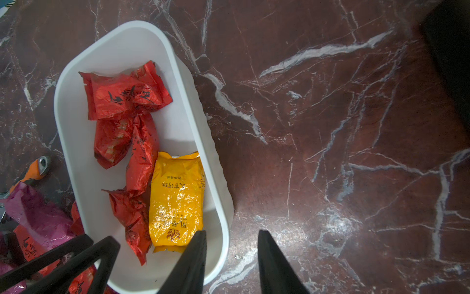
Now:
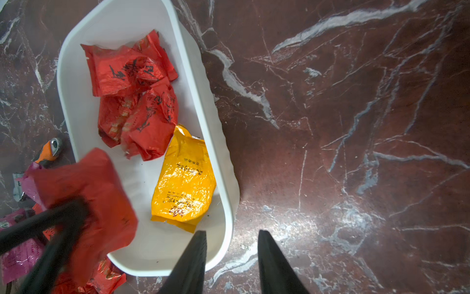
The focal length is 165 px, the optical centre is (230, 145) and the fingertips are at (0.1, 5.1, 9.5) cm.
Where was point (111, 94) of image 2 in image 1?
[107, 118]
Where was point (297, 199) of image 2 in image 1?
[286, 208]
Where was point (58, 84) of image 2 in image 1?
[55, 108]
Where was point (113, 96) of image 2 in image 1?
[109, 119]
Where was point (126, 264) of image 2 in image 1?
[124, 286]
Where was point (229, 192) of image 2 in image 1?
[224, 205]
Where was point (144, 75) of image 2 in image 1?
[141, 100]
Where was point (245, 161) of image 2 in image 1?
[238, 175]
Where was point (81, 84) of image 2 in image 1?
[77, 109]
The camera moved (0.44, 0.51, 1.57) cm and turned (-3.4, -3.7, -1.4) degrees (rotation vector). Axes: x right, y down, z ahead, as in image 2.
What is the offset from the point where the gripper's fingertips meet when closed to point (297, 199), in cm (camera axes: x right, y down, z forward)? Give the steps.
Match in image 1: (286, 208)
Lens distortion: small
With the camera's turn undone = (286, 208) rotated by (3.4, 3.7, 1.4) degrees = (295, 200)
Disparity in x = 295 - 297 = -2 px, too small to triangulate
Depth: about 17.4 cm
Right of the camera: about 7.0 cm
Down from the camera: about 5.4 cm
Offset = (right, down, depth) - fingertips = (7.0, 5.4, 17.4) - (0.1, 5.1, 9.5) = (6.9, 0.3, 7.9) cm
Between the fingers? no
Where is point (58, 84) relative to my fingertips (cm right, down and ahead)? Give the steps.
Match in image 1: (55, 108)
Lens distortion: small
With the camera's turn undone = (55, 108) rotated by (3.4, 3.7, 1.4) degrees = (75, 96)
Disparity in x = 75 - 58 = 17 px
Pixels from centre = 75 - 230 = -155 px
Depth = (focal length * move right - pixels from centre * move ahead) / disparity = (165 * 0.44 - (-155) * 1.57) / 17 = (72.6 - (-243.35)) / 17 = 315.95 / 17 = 18.6 cm
Right of the camera: about -19.5 cm
Down from the camera: about -6.3 cm
Offset = (right, down, depth) - fingertips = (-19.5, -6.3, 18.6) - (0.1, 5.1, 9.5) = (-19.6, -11.4, 9.1) cm
Between the fingers? no
